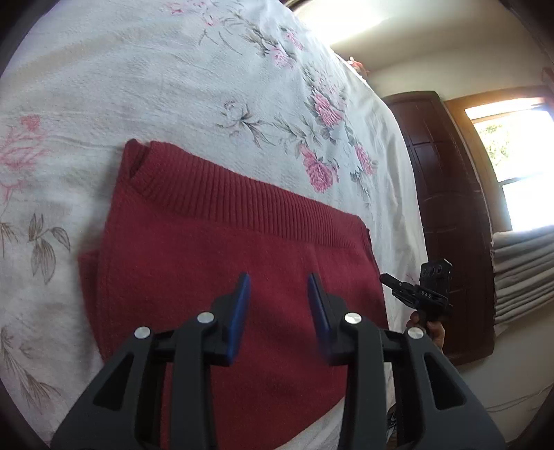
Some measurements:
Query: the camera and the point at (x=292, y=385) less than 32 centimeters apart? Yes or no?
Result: yes
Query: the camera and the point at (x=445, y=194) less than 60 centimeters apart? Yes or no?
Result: no
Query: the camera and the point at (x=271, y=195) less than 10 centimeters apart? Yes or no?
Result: no
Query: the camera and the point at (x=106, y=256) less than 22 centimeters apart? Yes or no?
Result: yes
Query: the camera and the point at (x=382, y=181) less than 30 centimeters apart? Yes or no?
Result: no
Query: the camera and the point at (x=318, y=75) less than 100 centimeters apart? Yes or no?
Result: yes
